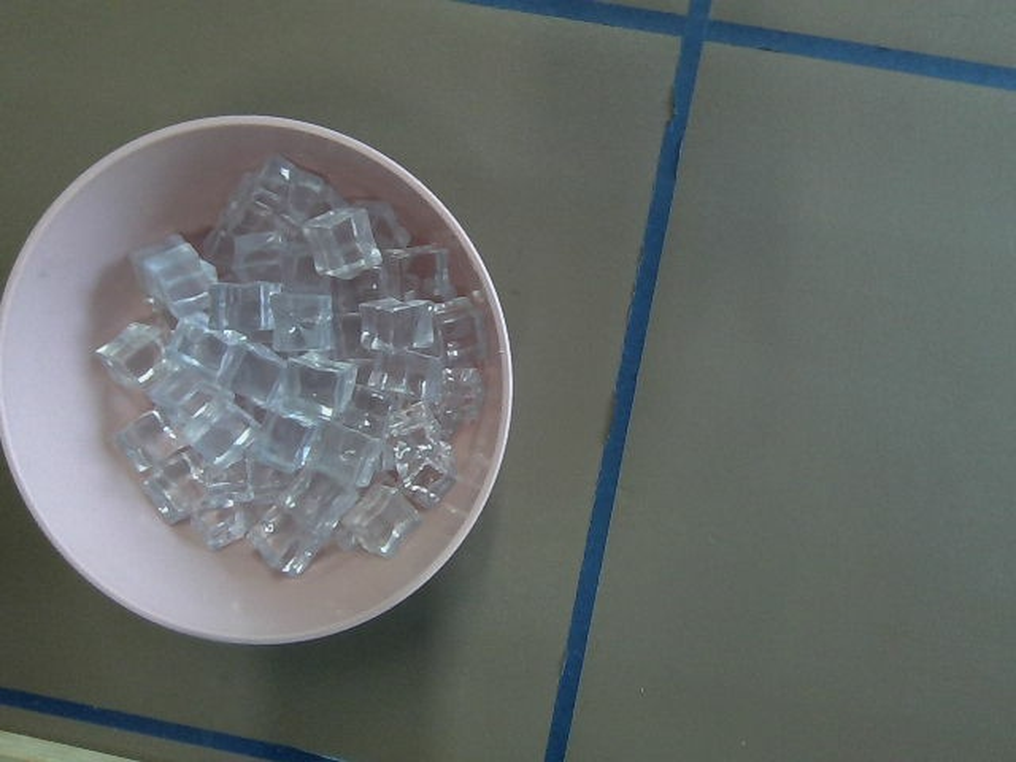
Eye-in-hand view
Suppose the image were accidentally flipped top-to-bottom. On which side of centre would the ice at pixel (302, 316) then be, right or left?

Left

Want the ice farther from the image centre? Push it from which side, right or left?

Right

